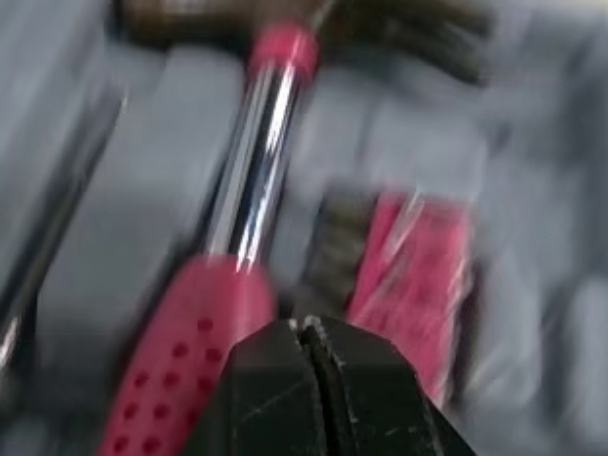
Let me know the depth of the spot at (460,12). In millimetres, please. About 154 millimetres.
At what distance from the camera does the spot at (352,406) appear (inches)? Maybe 2.7 inches.
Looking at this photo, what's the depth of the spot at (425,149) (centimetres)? Approximately 14.4 centimetres.
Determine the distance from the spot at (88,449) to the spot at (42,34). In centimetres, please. About 7.9 centimetres apart.
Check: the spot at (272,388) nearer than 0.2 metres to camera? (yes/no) yes
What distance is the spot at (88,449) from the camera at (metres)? I'd say 0.107 metres.
